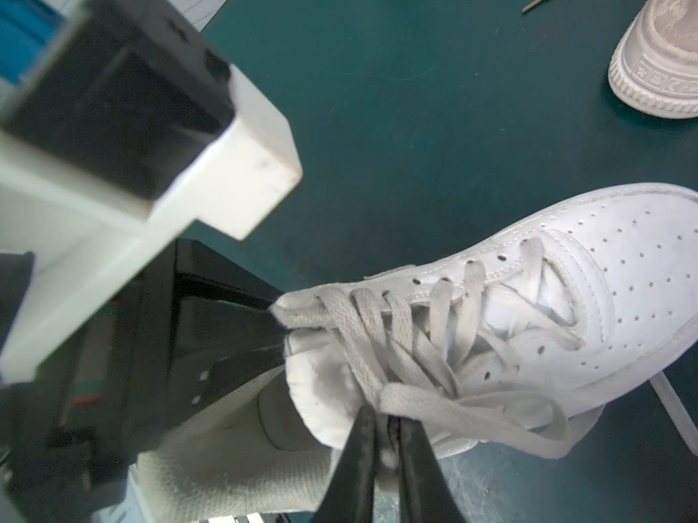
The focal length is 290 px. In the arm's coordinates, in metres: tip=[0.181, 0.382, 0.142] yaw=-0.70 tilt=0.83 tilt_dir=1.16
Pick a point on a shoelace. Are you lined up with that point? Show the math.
Shoelace: at (417, 389)
Where the gripper would land, going straight down: (392, 427)
Offset right in the image ~ 0.010 m
Offset up in the image ~ 0.011 m
Image right, in the arm's axes = (cos(yaw), sin(yaw)) = (cos(-0.70), sin(-0.70)) = (0.765, -0.644)
Image up, in the arm's axes = (-sin(yaw), cos(yaw)) = (0.644, 0.765)
Move = offset right * image right + offset up * image up = 0.010 * (0.765, -0.644) + 0.011 * (0.644, 0.765) = (0.015, 0.002) m
Target = tip + move = (0.181, 0.382) + (0.015, 0.002) = (0.196, 0.384) m
Distance to move = sqrt(0.015**2 + 0.002**2) = 0.015 m
Lined up (within 0.02 m)? 0.015 < 0.02, so yes
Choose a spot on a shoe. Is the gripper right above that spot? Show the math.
Shoe: at (690, 51)
Where the gripper would land, going straight down: (392, 427)
Offset right in the image ~ 0.170 m
Offset up in the image ~ 0.190 m
Image right, in the arm's axes = (cos(yaw), sin(yaw)) = (cos(-0.70), sin(-0.70)) = (0.765, -0.644)
Image up, in the arm's axes = (-sin(yaw), cos(yaw)) = (0.644, 0.765)
Move = offset right * image right + offset up * image up = 0.170 * (0.765, -0.644) + 0.190 * (0.644, 0.765) = (0.252, 0.036) m
Target = tip + move = (0.181, 0.382) + (0.252, 0.036) = (0.433, 0.418) m
Distance to move = sqrt(0.252**2 + 0.036**2) = 0.255 m
Lined up (within 0.02 m)? 0.255 >= 0.02, so no
